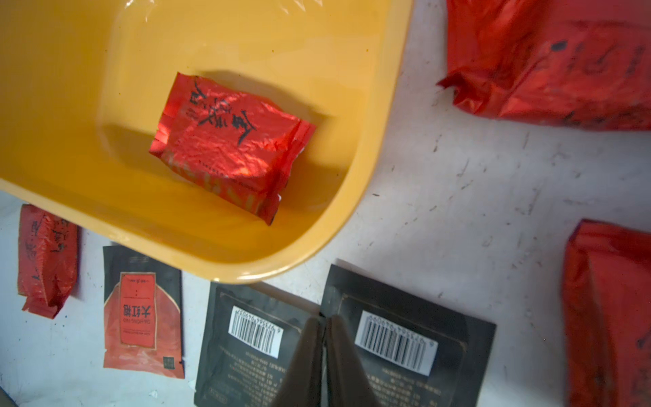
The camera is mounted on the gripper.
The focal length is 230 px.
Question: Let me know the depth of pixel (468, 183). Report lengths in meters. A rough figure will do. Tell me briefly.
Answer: About 0.11m from the camera.

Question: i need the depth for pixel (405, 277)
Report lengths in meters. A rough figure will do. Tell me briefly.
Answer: Maybe 0.12m.

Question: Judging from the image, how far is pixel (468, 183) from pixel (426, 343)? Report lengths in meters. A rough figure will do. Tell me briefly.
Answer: Around 0.07m.

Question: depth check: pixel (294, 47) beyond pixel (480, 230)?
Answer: yep

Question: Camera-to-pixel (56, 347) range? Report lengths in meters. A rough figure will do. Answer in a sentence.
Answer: It's about 0.21m away.

